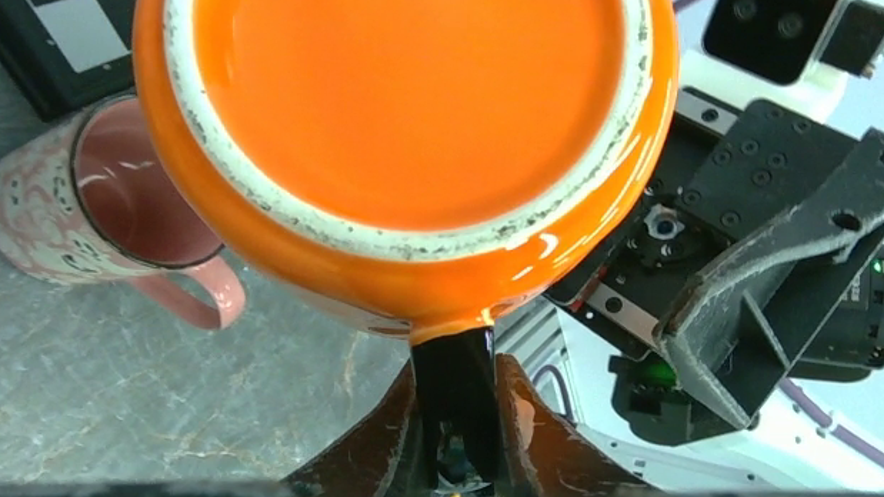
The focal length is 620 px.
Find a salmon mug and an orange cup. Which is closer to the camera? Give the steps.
Salmon mug: pixel (54, 234), depth ≈ 29.2 cm
Orange cup: pixel (409, 92), depth ≈ 10.1 cm
Compare the depths: 10.1 < 29.2
Answer: orange cup
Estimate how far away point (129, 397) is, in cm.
39.1
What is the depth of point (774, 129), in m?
0.213
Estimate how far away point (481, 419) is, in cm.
11.4
